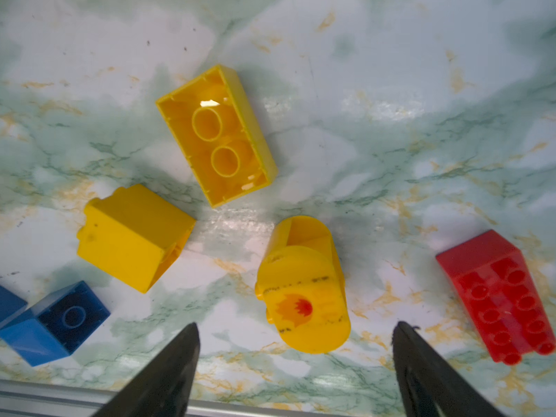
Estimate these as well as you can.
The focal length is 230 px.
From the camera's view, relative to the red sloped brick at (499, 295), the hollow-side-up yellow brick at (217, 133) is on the left.
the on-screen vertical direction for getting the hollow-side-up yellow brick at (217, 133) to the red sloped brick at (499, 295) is down
